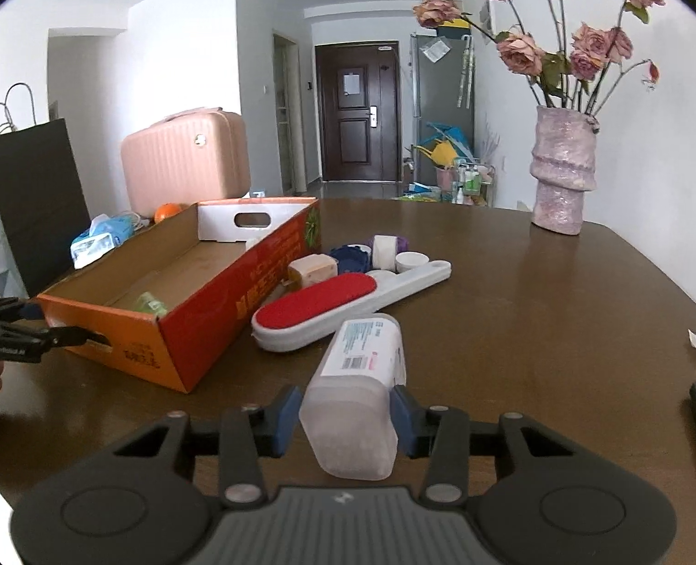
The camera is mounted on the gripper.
camera range to the spot at [296, 94]: 12.3 ft
greater camera distance (the spot at [334, 139], the spot at [241, 44]): The spot at [334, 139]
spatial distance the spot at [334, 139] to the spot at [605, 407]: 16.3 ft
sensor-to-spot at [100, 109] distance: 8.6 ft
estimated depth of the spot at [230, 36]: 7.4 ft
the spot at [365, 91] observed depth: 14.1 ft
the spot at [605, 407] range from camera: 0.6 ft
